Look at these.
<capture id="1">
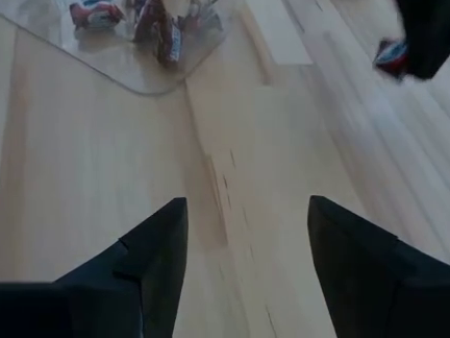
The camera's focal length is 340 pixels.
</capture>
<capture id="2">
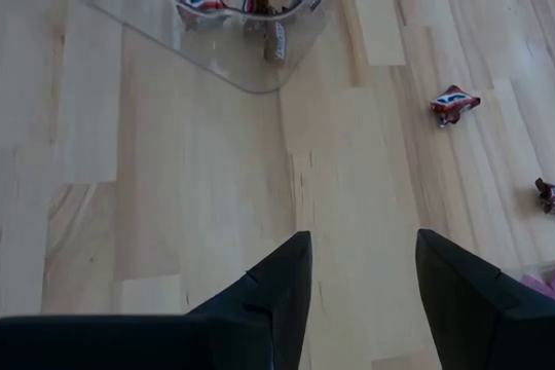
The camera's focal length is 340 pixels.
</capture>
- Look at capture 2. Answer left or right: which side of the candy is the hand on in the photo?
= left
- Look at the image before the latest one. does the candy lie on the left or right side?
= left
